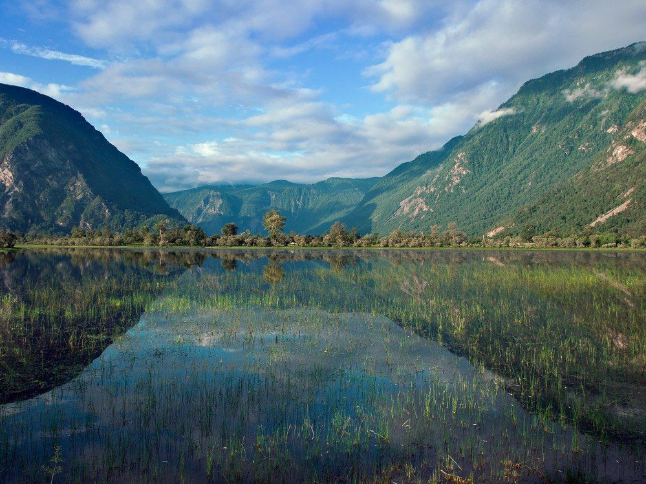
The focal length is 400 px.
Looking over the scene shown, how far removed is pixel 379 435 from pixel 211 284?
3059cm

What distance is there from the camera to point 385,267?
5807cm

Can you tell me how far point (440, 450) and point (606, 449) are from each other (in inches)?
150

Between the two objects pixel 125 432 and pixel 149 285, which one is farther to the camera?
pixel 149 285

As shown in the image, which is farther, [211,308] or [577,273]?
[577,273]

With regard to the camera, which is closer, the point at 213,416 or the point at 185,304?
the point at 213,416

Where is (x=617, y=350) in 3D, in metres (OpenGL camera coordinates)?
(12.32, -4.58, -17.43)

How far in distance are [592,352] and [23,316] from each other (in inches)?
1148

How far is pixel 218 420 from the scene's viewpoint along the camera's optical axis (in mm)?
10455

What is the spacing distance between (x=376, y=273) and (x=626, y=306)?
998 inches

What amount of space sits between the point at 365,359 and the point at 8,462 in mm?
11627

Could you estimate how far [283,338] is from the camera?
19.1m

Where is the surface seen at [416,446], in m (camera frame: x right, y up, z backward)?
(2.17, -4.81, -9.46)

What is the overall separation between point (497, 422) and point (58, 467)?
10490mm

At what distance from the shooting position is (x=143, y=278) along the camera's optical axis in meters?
41.5

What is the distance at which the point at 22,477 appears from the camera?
7.66 meters

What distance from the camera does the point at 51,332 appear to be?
19.1m

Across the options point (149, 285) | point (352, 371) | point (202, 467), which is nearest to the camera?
point (202, 467)

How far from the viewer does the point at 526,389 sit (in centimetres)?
1329

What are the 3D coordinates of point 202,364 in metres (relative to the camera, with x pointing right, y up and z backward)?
(-4.66, -4.73, -15.07)

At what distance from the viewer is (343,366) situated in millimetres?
15291

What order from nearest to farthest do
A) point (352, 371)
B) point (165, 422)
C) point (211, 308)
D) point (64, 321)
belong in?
point (165, 422), point (352, 371), point (64, 321), point (211, 308)

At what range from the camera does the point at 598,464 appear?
8797mm
